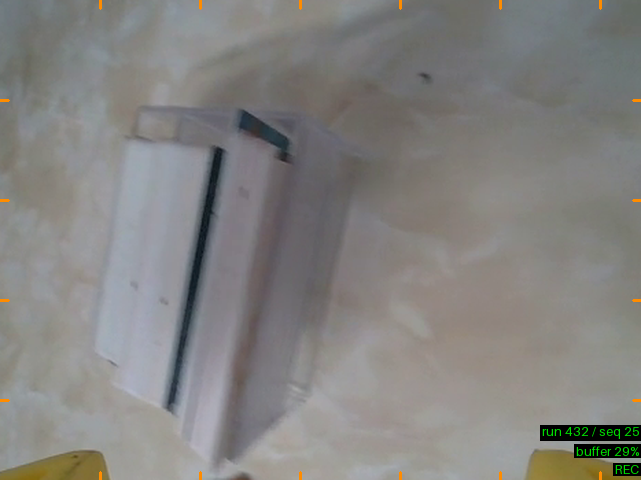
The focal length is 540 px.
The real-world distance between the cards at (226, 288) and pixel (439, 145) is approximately 3.8 inches.
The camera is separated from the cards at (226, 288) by 5.5 inches.
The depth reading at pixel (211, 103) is 10.2 inches.
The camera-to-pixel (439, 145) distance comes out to 7.6 inches.
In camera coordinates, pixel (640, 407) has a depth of 6.0 inches.
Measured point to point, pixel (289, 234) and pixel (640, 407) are 4.5 inches apart.
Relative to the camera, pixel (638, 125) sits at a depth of 6.3 inches.
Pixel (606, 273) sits 6.4 inches from the camera.
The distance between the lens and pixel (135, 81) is 11.5 inches.
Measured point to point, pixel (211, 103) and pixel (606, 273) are 7.2 inches apart.
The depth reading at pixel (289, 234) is 6.3 inches.
